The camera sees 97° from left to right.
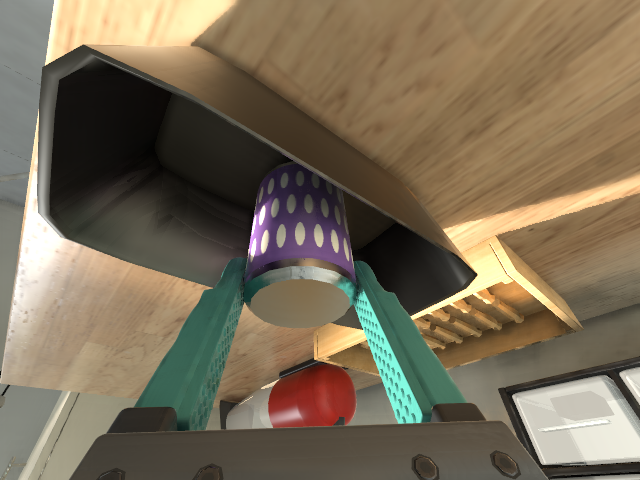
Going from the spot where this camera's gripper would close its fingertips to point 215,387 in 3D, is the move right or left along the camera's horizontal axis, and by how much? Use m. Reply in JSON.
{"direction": "left", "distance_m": 0.021}

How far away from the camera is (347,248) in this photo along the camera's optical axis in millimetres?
147

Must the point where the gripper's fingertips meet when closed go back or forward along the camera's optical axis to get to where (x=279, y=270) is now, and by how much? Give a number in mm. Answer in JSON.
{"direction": "back", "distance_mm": 43}

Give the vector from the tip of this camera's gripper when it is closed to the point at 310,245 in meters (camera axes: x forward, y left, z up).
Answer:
(-0.037, -0.007, 0.016)

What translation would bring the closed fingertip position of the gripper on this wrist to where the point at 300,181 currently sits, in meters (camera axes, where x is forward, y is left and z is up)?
(-0.006, -0.001, 0.052)

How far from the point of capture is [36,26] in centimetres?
85.5

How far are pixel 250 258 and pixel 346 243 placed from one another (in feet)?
0.162

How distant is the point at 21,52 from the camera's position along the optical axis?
0.903 m

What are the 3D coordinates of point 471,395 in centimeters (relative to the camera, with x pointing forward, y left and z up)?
(48.5, -25.9, -26.5)

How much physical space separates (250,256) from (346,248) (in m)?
0.048

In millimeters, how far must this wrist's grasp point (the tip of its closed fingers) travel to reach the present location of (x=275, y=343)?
305

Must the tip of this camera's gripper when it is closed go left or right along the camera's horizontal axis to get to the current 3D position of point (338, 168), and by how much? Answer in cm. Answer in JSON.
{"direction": "right", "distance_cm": 2.1}

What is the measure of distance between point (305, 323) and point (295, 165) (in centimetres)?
9.2

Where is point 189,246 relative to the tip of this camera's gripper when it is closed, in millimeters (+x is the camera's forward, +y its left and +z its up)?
(15, 71, 15)

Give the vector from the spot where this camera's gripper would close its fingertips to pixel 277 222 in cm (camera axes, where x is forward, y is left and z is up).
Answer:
(-2.5, 0.9, 2.8)

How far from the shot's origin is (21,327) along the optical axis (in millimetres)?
361

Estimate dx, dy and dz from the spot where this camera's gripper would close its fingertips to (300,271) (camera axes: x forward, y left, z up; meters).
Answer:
(-0.044, -0.003, 0.005)

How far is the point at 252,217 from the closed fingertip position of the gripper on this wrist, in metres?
0.078

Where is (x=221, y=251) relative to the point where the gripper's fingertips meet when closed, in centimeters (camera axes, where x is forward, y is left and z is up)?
(2.7, 5.5, 1.1)

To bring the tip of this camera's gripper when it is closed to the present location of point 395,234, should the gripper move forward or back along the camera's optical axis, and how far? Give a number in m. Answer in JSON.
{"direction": "forward", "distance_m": 0.073}
